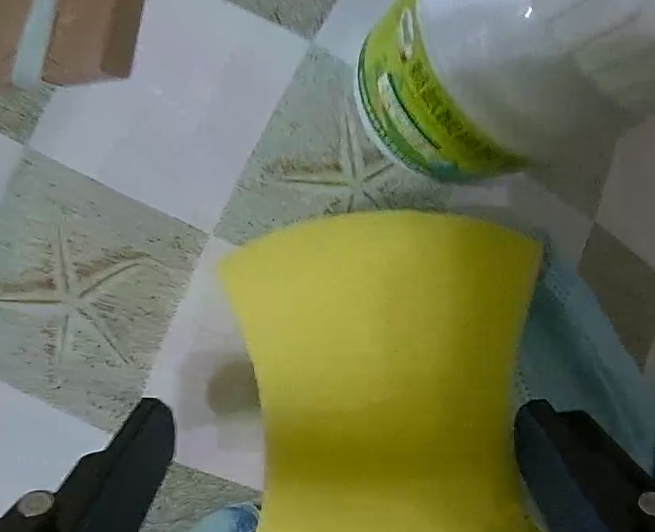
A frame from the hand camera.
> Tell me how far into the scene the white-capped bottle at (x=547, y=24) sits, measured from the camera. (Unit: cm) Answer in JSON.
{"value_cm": 6.4}
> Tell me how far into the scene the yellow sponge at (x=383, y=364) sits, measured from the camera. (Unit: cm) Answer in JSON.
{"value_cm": 10.2}
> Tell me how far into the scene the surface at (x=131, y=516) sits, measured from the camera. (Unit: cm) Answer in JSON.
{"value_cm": 8.4}
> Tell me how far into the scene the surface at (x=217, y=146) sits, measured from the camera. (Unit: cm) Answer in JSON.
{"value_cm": 13.4}
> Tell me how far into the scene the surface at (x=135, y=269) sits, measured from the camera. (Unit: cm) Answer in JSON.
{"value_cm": 12.9}
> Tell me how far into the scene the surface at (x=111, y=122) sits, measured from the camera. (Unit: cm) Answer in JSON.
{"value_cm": 12.5}
